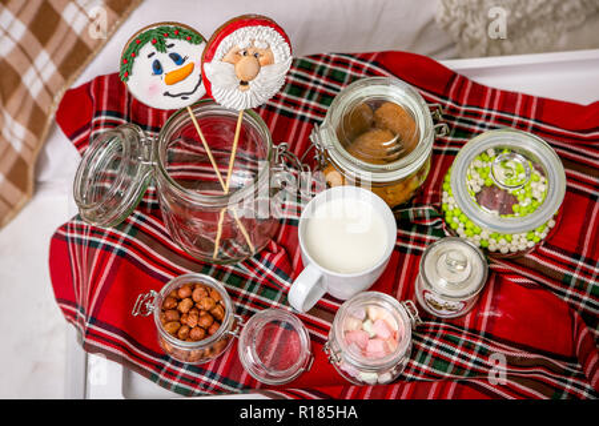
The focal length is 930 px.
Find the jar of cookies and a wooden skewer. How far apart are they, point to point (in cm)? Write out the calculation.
Jar of cookies: pixel (378, 139), depth ≈ 84.8 cm
Wooden skewer: pixel (222, 183), depth ≈ 85.7 cm
Gap across the image ≈ 14.8 cm
Depth gap = 85.7 − 84.8 = 0.9 cm
Straight-line distance = √(gap across the image² + depth gap²) = √(14.8² + 0.9²) = 14.8 cm
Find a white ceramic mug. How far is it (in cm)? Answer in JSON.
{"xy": [329, 277], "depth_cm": 82.4}
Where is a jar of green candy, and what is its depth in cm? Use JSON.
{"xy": [503, 192], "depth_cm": 86.0}
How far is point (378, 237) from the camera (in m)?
0.842
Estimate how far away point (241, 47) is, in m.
0.758
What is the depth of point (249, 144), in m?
0.877
